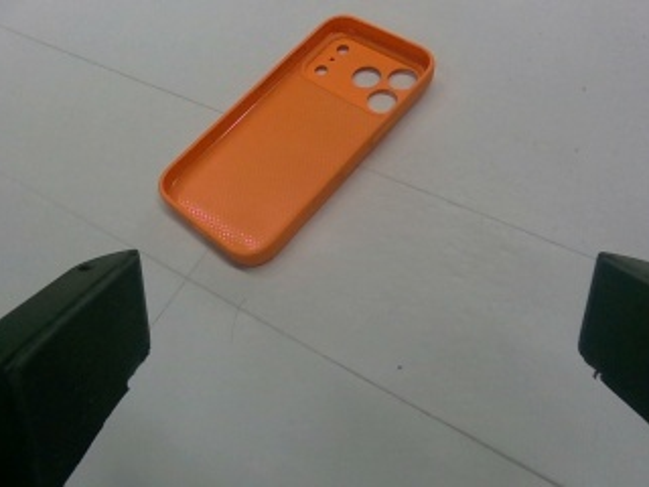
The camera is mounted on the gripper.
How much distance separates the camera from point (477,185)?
around 0.215m
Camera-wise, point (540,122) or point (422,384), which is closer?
point (422,384)
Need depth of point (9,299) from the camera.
around 0.215m
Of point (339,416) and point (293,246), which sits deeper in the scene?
point (293,246)
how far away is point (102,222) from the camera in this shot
around 0.229m
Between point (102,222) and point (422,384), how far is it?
around 0.178m
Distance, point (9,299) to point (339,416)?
around 0.172m
